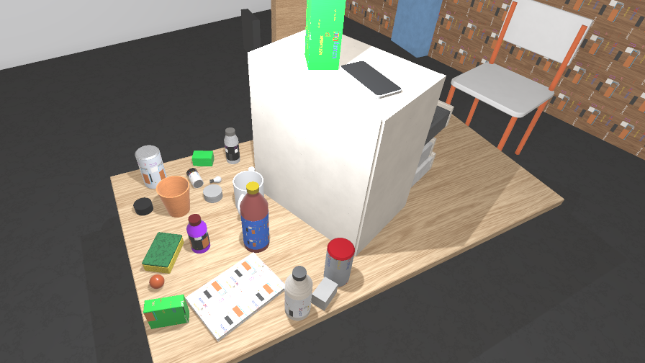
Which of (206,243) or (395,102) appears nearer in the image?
(395,102)

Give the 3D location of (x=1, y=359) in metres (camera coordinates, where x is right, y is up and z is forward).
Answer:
(-1.146, -0.632, 1.382)

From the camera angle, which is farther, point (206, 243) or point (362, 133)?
point (206, 243)

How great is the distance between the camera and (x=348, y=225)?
38.92 inches

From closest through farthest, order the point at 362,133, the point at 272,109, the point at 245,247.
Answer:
1. the point at 362,133
2. the point at 272,109
3. the point at 245,247

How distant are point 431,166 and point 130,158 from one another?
1712 millimetres

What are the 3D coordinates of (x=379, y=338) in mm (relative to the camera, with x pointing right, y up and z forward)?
(223, -622, 1533)

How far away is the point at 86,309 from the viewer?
60.51 inches

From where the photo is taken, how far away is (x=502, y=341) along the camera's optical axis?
156.1cm

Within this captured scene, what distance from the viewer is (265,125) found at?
1.007 metres

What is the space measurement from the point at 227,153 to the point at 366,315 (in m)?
0.881

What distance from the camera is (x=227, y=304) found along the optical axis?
35.61 inches

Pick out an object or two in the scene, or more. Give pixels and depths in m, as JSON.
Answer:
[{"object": "can", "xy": [150, 165], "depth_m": 1.109}, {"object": "bottle", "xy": [198, 234], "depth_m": 0.965}, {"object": "sponge", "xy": [163, 253], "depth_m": 0.971}, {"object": "phone", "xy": [370, 79], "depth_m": 0.842}]

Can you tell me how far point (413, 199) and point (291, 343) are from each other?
750mm

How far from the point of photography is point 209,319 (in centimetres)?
87.5

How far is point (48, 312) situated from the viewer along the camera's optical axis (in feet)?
4.980

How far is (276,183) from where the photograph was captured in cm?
111.3

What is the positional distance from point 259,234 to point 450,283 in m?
1.106
